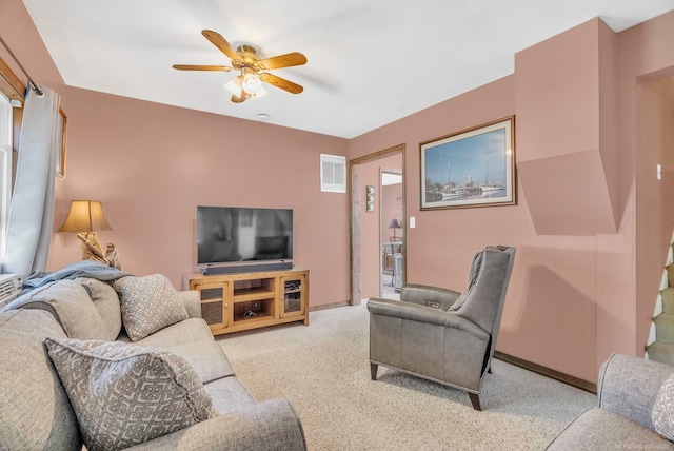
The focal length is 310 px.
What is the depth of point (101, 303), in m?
1.86
